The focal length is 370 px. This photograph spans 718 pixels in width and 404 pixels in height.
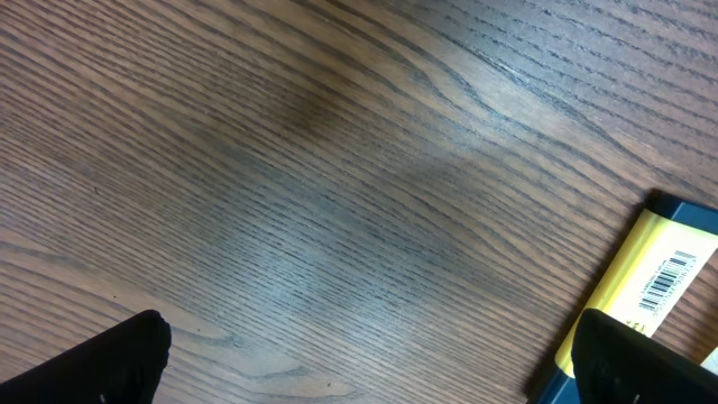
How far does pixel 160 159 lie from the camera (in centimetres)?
15.3

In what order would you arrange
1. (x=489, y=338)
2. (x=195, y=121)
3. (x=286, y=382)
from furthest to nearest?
(x=286, y=382)
(x=489, y=338)
(x=195, y=121)

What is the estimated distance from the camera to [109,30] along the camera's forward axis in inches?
5.37

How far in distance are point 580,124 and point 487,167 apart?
0.118 feet

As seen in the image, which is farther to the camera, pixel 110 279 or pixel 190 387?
pixel 190 387

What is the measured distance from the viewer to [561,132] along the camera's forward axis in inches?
5.26

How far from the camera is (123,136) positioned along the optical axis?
0.151 meters

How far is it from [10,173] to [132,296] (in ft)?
0.251

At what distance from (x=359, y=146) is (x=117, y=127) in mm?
101

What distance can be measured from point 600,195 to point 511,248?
0.129 feet

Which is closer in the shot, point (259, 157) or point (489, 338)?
point (259, 157)

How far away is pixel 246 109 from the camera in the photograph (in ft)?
0.465

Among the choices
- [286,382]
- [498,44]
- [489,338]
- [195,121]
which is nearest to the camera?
[498,44]

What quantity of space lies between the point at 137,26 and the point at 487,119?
0.443 ft

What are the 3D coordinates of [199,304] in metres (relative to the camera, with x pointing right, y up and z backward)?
(-0.079, -0.050, -0.178)

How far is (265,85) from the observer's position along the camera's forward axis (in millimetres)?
138

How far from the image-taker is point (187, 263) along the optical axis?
17.0cm

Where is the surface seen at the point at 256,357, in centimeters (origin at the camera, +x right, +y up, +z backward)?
(-5.4, -7.9, -18.6)

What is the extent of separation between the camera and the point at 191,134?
148mm

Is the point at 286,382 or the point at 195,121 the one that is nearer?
the point at 195,121

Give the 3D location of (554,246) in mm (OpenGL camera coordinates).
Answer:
(80, -18, -149)

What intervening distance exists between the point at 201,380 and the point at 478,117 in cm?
19.3

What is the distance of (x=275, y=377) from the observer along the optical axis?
0.190m
